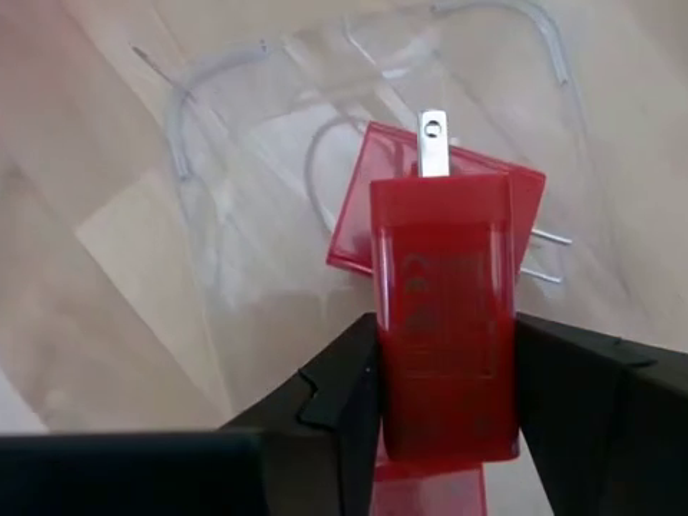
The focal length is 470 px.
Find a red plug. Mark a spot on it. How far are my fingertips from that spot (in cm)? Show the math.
Where the fingertips would meet: pixel (449, 335), depth ≈ 10.9 cm
Red plug: pixel (442, 224), depth ≈ 9.2 cm
Ahead = object depth - fingertip depth = 9.2 - 10.9 = -1.7 cm
Right of the fingertips ≈ -0.3 cm
Down from the fingertips ≈ -2.5 cm
Distance = √(ahead² + right² + down²) = √((-1.7)² + (-0.3)² + (-2.5)²) = 3.0 cm
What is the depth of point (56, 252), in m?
0.16
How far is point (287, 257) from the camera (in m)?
0.17
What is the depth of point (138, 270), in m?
0.16
